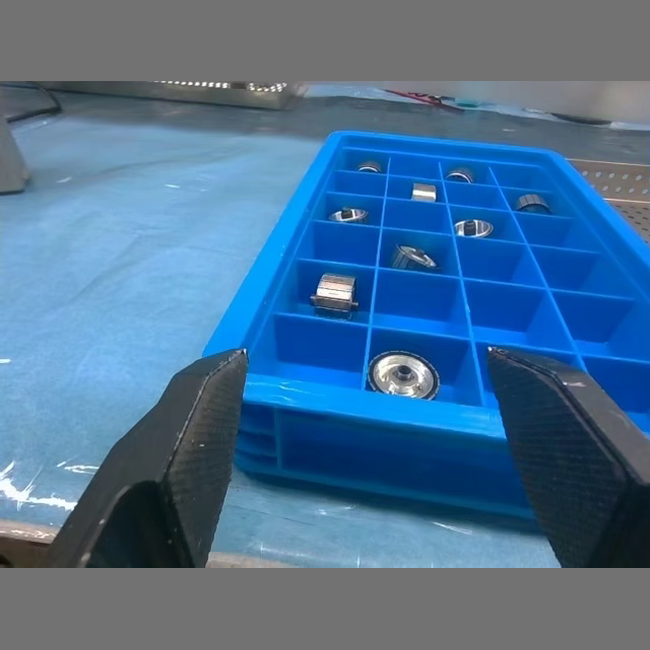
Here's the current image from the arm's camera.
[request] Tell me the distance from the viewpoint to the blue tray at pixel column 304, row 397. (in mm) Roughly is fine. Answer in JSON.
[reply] {"answer_mm": 138}
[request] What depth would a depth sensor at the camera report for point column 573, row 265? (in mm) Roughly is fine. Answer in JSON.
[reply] {"answer_mm": 279}
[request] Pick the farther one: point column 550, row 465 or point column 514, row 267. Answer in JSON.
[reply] {"answer": "point column 514, row 267"}
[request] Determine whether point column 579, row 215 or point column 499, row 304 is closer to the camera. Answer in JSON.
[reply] {"answer": "point column 499, row 304"}
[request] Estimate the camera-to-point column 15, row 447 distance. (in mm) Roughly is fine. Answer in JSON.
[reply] {"answer_mm": 183}
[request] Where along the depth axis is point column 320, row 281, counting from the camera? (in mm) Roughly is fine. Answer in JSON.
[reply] {"answer_mm": 235}
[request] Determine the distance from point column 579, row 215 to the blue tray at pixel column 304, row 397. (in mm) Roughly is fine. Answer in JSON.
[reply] {"answer_mm": 294}
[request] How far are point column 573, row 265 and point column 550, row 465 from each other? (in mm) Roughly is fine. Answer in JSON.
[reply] {"answer_mm": 251}
